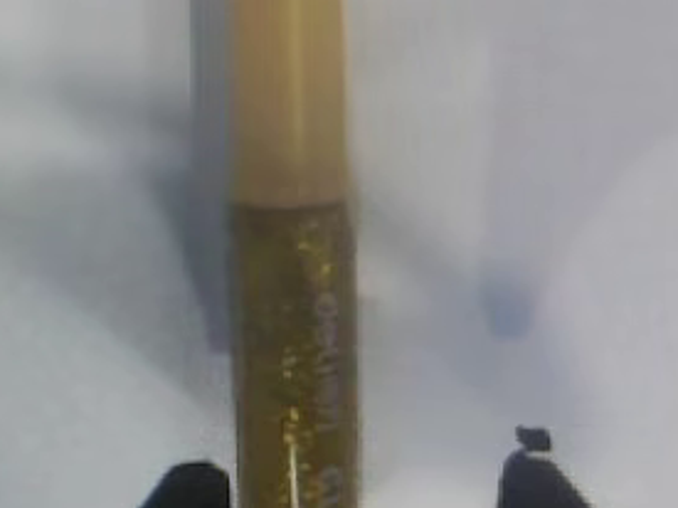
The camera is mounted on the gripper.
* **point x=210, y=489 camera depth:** 11.0 centimetres
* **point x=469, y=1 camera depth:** 13.5 centimetres
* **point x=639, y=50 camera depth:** 13.7 centimetres
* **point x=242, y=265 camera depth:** 13.3 centimetres
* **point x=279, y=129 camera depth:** 12.9 centimetres
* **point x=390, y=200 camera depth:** 14.0 centimetres
